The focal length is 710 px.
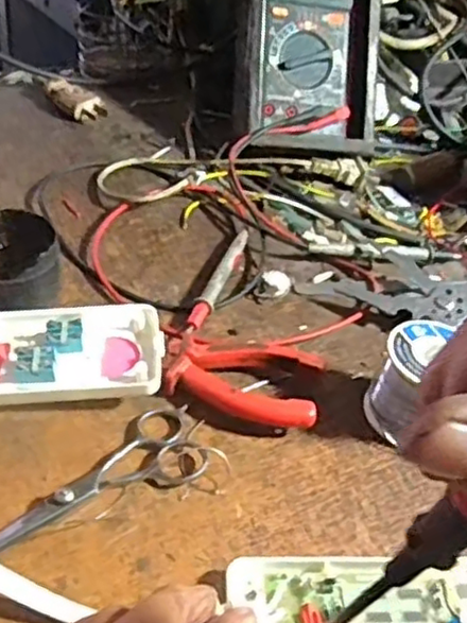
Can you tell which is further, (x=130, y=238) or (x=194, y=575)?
(x=130, y=238)

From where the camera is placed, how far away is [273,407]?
0.370 meters

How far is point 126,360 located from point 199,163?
0.765ft

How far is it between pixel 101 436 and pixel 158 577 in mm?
80

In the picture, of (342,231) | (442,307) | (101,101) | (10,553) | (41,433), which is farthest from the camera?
(101,101)

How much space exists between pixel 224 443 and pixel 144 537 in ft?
0.219

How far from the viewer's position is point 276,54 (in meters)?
0.557

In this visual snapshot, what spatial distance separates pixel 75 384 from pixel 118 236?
14.7cm

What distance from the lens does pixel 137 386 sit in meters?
0.365

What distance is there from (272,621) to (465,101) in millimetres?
510

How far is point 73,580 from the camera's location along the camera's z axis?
301 mm

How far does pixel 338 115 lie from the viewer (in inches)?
22.06

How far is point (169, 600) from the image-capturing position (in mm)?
263

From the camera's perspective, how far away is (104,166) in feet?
1.775

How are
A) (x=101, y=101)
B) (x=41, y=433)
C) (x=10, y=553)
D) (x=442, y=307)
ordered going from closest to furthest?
(x=10, y=553), (x=41, y=433), (x=442, y=307), (x=101, y=101)

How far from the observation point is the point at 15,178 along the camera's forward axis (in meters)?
0.518

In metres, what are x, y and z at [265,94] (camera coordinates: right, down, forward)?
(0.025, -0.169, 0.556)

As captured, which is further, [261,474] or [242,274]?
[242,274]

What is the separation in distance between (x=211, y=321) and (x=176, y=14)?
33.3cm

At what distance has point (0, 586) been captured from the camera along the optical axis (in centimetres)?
27.9

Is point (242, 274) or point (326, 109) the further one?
point (326, 109)

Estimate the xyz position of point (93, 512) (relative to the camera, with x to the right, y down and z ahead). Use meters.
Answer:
(-0.065, 0.093, 0.326)

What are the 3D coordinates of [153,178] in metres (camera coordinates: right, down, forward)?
(-0.061, -0.101, 0.540)
